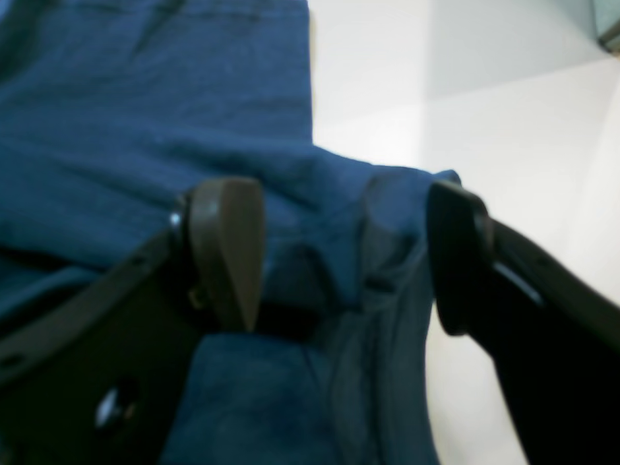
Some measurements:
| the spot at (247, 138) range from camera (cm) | 19 |
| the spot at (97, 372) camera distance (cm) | 6 |
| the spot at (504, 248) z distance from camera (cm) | 8 |
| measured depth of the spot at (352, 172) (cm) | 18 |
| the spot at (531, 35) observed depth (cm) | 24 |
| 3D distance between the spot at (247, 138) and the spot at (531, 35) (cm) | 21 |
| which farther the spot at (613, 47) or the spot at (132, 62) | spot at (613, 47) |
